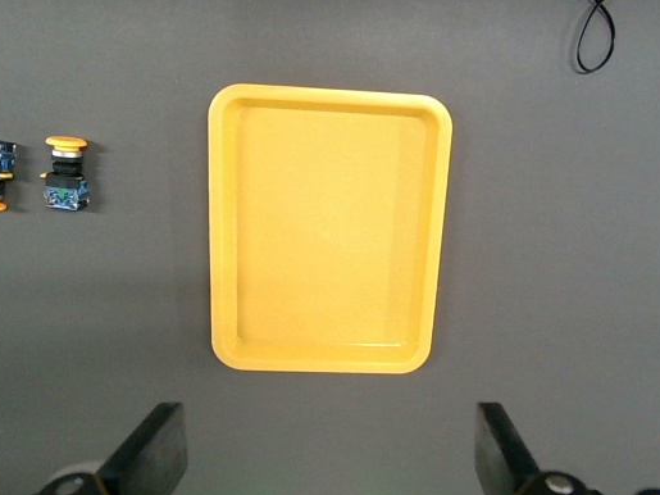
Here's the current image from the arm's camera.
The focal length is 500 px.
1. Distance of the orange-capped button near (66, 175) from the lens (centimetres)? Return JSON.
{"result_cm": 56.2}
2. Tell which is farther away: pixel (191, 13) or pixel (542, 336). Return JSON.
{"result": "pixel (542, 336)"}
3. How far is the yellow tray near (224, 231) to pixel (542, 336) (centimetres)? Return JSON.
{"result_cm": 42.4}
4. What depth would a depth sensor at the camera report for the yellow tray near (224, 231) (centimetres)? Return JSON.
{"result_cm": 57.3}
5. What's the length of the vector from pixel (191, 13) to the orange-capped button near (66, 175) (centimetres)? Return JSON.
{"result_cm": 22.6}
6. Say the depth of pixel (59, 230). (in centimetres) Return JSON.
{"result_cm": 59.9}
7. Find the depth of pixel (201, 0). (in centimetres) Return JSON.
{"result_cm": 53.6}
